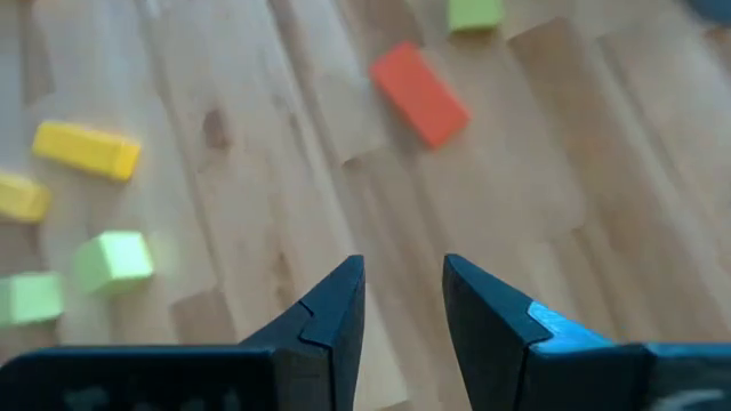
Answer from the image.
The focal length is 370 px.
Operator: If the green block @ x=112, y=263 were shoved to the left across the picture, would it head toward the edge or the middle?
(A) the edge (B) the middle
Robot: (A)
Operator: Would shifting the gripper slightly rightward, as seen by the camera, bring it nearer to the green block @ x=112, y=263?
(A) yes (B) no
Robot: (B)
